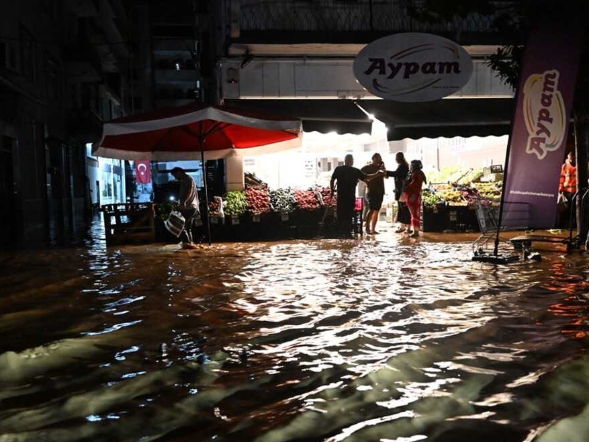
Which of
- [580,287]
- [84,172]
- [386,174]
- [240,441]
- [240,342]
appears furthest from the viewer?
[84,172]

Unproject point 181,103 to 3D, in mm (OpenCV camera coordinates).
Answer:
(-13243, -13740, 73983)

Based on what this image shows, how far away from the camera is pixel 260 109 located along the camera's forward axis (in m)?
17.9

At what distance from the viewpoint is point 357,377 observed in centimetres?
415

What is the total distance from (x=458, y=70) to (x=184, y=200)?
25.0ft

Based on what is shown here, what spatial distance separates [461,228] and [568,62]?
850 centimetres

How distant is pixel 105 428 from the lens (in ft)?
11.0

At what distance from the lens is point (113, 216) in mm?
15825

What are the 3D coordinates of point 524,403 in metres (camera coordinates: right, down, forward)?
(1.32, 1.05, 3.63)

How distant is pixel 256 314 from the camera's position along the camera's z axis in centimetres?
621

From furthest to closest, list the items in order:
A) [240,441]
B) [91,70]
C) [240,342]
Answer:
[91,70], [240,342], [240,441]

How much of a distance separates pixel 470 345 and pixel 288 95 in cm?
1477

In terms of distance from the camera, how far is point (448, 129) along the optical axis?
16889 mm

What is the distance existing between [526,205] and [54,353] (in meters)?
6.96

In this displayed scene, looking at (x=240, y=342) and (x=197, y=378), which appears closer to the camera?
(x=197, y=378)

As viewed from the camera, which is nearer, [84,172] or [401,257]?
[401,257]

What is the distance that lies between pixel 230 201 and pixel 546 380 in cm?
1222

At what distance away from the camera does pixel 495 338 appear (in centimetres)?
513

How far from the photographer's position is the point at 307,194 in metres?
16.1

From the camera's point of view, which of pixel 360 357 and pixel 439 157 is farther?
pixel 439 157

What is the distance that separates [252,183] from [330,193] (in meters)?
3.26

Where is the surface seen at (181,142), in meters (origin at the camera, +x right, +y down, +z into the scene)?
(-2.62, -1.83, 14.64)

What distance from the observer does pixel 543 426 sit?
3280 millimetres
